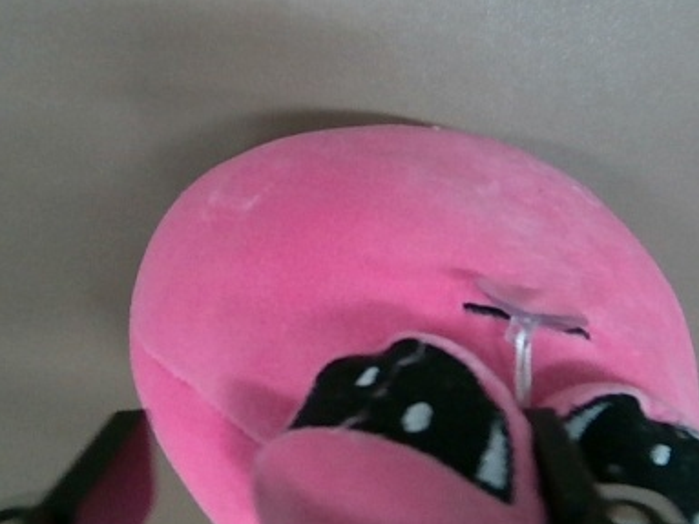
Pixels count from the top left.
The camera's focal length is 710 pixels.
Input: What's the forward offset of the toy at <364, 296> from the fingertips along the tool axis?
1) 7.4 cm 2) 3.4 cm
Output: 2
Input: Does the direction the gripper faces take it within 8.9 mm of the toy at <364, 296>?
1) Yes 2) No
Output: 2
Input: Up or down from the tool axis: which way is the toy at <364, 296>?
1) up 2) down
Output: 1
